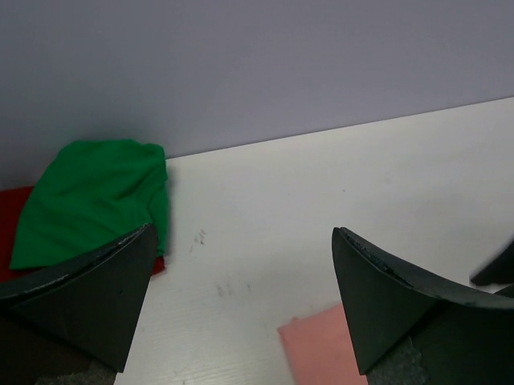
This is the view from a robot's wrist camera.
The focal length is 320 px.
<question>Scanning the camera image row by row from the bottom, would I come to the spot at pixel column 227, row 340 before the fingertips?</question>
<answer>yes</answer>
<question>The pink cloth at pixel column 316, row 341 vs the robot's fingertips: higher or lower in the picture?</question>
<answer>lower</answer>
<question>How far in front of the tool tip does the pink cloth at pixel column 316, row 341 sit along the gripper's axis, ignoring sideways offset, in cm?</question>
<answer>approximately 2.3cm</answer>
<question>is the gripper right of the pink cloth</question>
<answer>no</answer>
